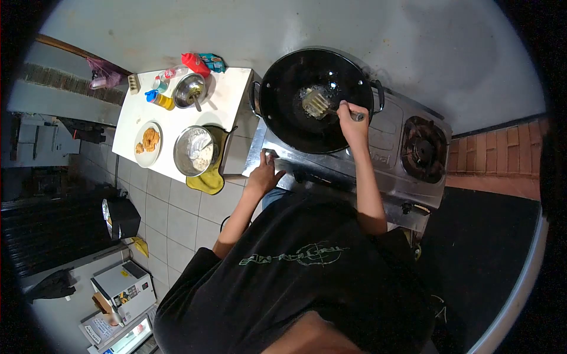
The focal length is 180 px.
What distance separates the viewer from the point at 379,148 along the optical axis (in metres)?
0.513

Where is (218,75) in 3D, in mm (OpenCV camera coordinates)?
(-290, -503, 769)

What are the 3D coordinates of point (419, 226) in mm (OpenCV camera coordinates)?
(624, 221, 592)

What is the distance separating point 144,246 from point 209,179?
77.67 inches

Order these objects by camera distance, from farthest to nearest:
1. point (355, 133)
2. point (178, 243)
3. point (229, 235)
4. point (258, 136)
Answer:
1. point (178, 243)
2. point (258, 136)
3. point (229, 235)
4. point (355, 133)

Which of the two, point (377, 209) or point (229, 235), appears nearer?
point (377, 209)

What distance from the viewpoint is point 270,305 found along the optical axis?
0.175 m

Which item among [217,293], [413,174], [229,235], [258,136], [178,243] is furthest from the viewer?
[178,243]

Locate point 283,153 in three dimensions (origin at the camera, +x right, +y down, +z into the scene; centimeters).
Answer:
(2.0, -7.3, 57.0)

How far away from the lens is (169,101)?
780mm

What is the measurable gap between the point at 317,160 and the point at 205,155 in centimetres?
48.7

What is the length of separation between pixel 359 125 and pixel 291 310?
34.1cm

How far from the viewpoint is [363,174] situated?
0.350 metres

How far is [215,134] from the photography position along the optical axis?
0.770 meters

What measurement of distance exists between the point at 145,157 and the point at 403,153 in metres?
1.242

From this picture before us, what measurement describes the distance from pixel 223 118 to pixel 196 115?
162mm

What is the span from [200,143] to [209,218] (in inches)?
40.77

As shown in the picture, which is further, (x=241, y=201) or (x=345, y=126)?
(x=241, y=201)

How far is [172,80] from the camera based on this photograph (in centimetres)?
84.2

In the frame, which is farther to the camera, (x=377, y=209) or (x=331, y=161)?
(x=331, y=161)

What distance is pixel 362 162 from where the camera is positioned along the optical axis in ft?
1.126

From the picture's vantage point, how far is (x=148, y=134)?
2.620 feet

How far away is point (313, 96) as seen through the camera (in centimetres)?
51.6
